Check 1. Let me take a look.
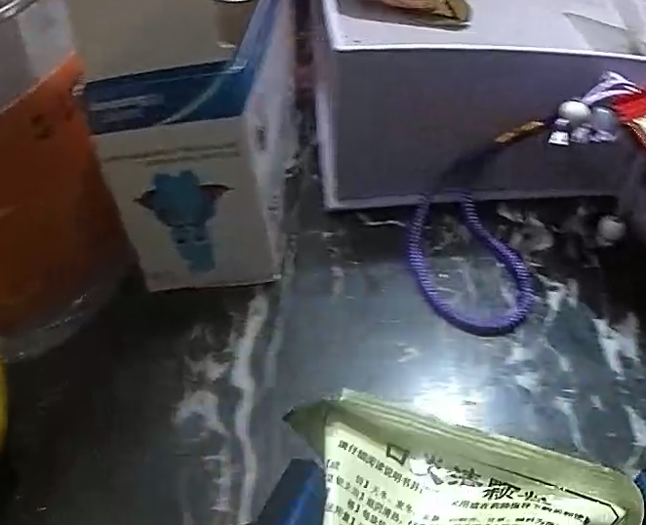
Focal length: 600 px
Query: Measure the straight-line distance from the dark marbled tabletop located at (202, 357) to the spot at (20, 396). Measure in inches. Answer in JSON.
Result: {"estimate_in": 2.2}
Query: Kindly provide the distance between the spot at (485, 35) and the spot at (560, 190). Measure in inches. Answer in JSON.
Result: {"estimate_in": 4.9}
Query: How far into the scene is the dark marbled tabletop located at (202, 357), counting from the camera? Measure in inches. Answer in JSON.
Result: {"estimate_in": 6.4}
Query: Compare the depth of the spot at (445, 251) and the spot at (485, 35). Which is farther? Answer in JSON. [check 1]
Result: {"estimate": "spot at (485, 35)"}
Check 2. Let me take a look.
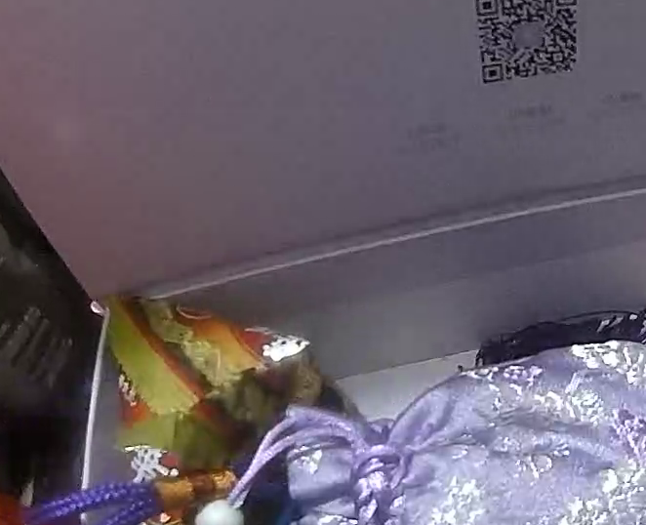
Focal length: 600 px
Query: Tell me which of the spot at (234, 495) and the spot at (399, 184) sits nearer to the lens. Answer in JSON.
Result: {"estimate": "spot at (234, 495)"}
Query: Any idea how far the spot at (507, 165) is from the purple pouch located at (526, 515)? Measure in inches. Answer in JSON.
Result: {"estimate_in": 2.9}
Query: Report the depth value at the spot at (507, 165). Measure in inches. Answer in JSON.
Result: {"estimate_in": 4.8}
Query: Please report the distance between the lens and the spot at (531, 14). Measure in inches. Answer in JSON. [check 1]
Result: {"estimate_in": 12.0}
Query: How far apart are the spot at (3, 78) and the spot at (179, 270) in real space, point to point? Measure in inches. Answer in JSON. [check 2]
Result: {"estimate_in": 2.4}
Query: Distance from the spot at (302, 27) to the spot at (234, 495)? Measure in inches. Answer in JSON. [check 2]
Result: {"estimate_in": 3.1}
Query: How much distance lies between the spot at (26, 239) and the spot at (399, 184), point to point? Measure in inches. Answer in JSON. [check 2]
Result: {"estimate_in": 4.2}
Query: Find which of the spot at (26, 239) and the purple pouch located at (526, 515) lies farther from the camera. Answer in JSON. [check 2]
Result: {"estimate": "spot at (26, 239)"}
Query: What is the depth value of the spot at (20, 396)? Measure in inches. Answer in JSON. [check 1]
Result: {"estimate_in": 6.1}
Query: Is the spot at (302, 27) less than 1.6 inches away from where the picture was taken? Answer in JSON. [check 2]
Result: {"estimate": false}
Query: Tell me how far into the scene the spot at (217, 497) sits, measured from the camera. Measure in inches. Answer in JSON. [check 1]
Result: {"estimate_in": 5.3}
